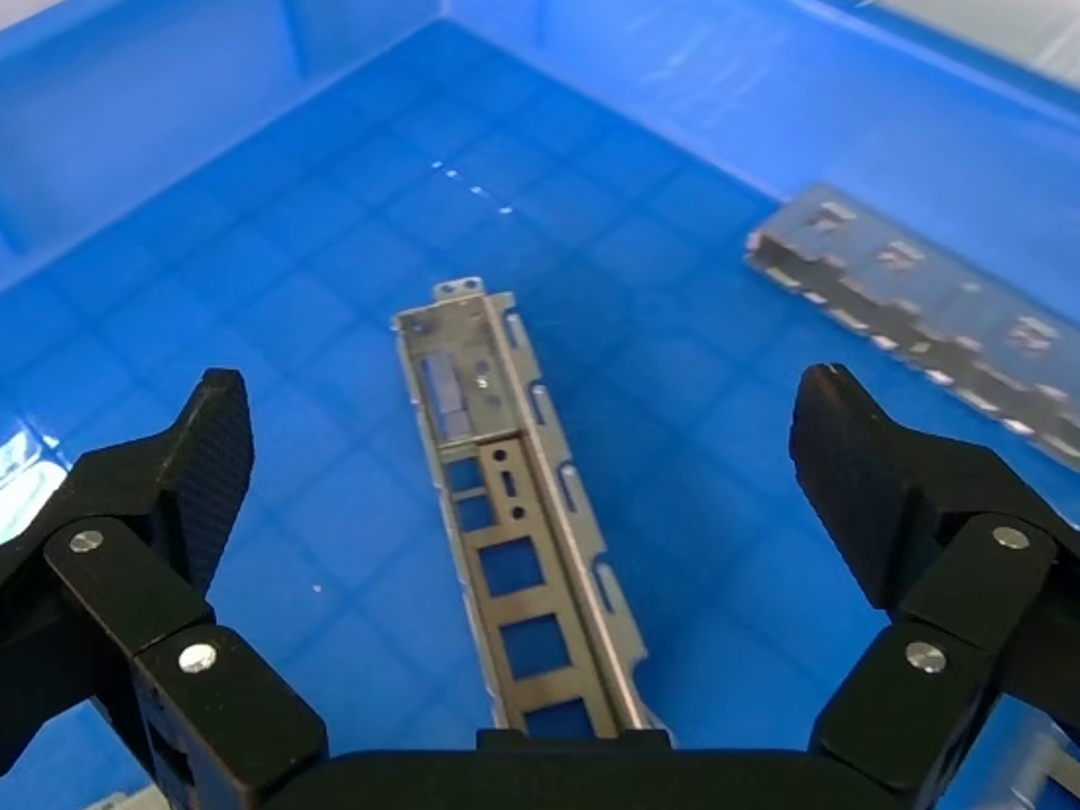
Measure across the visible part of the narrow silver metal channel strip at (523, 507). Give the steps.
Actual span ≈ 12.3 cm
Edges: (463, 279), (579, 719)
Apparent span = √((579 − 463)² + (719 − 279)²) = 455 px
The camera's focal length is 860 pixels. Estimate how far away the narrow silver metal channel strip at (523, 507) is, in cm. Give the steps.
Distance from the camera = focal length × actual span ÷ apparent span = 860 × 12.3 ÷ 455 = 23.2 cm
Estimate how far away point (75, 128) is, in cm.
28.1
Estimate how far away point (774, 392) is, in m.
0.26
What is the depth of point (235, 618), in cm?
22.4
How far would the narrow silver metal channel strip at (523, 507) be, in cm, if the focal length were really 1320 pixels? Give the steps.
Distance from the camera = focal length × actual span ÷ apparent span = 1320 × 12.3 ÷ 455 = 35.7 cm
